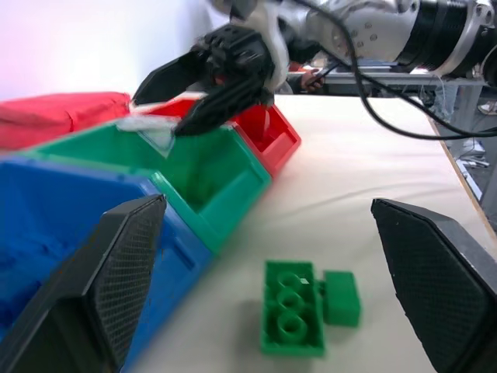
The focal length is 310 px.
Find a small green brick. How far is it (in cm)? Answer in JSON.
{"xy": [338, 289], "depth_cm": 18.2}
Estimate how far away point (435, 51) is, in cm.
25.8
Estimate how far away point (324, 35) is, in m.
0.265
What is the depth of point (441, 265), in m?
0.068
